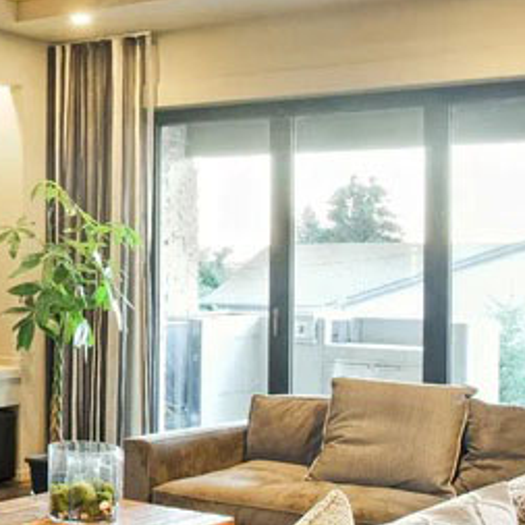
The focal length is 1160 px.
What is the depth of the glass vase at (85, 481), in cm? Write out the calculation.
Edge pixels: (84, 440), (84, 522)
Physical span ≈ 26.5 cm
Span in the image = 522 - 440 = 82 px
Depth = focal length * physical span / span in the image = 1160 * 26.5 / 82 = 374.9 cm
